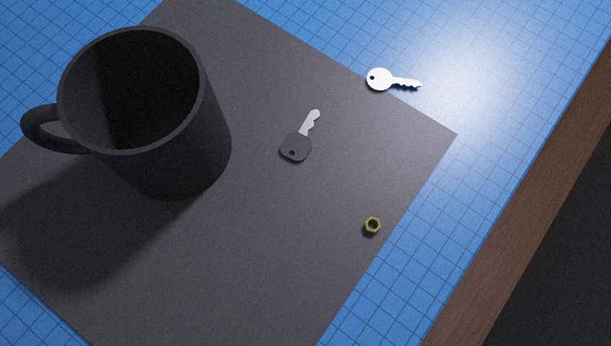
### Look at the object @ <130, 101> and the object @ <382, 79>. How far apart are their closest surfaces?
approx. 10.8 cm

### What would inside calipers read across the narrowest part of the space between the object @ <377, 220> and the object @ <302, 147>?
approx. 6.1 cm

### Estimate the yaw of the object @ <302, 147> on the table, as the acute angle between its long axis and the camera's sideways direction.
approx. 62°

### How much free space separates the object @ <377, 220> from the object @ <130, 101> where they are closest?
approx. 10.3 cm

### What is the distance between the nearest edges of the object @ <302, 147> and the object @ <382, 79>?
approx. 4.3 cm

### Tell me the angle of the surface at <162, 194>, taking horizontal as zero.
approx. 90°

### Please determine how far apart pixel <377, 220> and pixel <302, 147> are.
approx. 7.3 cm

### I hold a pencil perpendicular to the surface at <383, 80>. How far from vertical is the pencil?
approx. 0°

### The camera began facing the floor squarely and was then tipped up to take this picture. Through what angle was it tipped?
approx. 20°

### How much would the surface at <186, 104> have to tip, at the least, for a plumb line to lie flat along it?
approx. 89°

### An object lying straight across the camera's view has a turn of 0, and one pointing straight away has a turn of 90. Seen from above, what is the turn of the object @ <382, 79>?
approx. 0°

